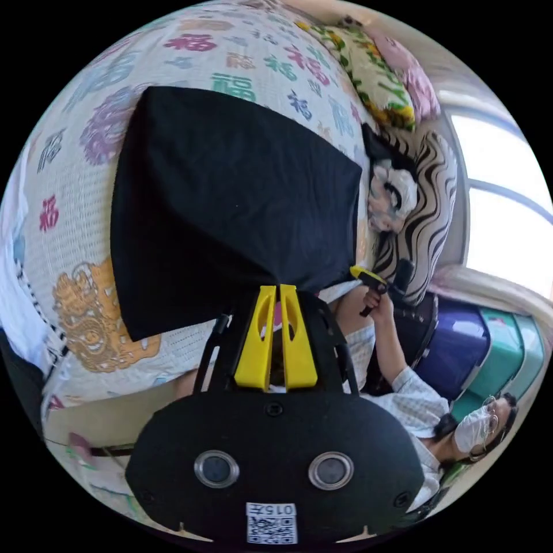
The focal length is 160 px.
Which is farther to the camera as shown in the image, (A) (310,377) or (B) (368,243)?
(B) (368,243)

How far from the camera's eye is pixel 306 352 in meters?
0.073

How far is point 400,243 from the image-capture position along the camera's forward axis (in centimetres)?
67.2

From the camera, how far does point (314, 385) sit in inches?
2.37

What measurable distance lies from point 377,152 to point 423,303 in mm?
870

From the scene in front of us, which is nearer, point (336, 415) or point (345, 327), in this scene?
point (336, 415)

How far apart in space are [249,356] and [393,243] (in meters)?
0.909

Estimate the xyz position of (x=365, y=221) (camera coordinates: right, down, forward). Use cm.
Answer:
(38.0, -27.1, 63.4)

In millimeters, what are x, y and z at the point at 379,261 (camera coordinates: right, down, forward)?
(528, -113, 760)

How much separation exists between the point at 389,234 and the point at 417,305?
0.442m

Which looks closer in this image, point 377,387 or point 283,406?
point 283,406

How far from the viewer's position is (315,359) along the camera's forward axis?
70mm

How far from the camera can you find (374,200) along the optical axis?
0.619m

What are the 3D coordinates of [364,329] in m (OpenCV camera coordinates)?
(0.348, 0.194, 0.602)

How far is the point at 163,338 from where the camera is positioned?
236 millimetres

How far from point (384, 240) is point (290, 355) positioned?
94.7 centimetres

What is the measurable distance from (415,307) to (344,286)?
526mm

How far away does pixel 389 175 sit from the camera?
579mm

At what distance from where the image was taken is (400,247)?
2.193 ft

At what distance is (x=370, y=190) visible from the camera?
0.621 m
